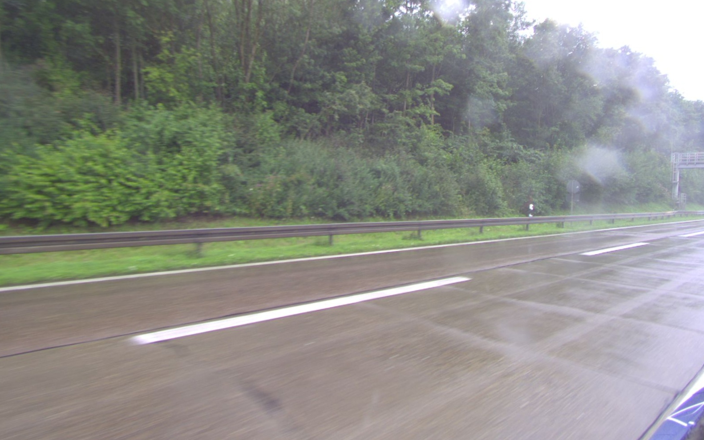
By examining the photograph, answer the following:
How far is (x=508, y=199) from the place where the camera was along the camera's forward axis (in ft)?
97.9

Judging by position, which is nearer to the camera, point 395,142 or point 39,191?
point 39,191

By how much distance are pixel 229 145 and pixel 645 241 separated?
16188 mm

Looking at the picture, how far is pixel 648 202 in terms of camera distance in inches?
1942

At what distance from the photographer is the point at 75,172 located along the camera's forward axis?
12.3 m

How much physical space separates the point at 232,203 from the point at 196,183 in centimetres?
171

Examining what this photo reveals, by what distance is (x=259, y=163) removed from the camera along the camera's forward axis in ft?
59.4

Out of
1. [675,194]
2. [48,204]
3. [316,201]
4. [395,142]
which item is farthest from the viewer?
[675,194]

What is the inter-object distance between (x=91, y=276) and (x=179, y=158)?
7.47m

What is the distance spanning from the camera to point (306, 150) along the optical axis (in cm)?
2070

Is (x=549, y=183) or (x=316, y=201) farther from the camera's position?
(x=549, y=183)

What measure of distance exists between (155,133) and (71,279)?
799cm

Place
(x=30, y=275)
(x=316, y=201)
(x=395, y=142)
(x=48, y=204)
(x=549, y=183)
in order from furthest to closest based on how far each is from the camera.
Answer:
(x=549, y=183)
(x=395, y=142)
(x=316, y=201)
(x=48, y=204)
(x=30, y=275)

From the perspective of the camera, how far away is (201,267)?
927 cm

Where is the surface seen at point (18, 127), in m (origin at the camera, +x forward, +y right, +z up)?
(12.44, -9.88, 2.65)

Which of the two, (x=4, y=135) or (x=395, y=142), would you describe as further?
(x=395, y=142)

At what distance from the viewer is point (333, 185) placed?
1882cm

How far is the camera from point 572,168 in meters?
32.9

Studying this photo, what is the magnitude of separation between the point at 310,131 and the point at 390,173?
512 centimetres

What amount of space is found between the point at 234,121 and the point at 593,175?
2902 centimetres

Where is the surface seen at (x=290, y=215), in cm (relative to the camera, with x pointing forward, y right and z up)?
(1792, -251, 17)

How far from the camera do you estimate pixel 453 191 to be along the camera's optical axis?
24.2 meters

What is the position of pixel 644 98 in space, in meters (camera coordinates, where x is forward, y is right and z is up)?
(57.47, 36.89, 14.80)
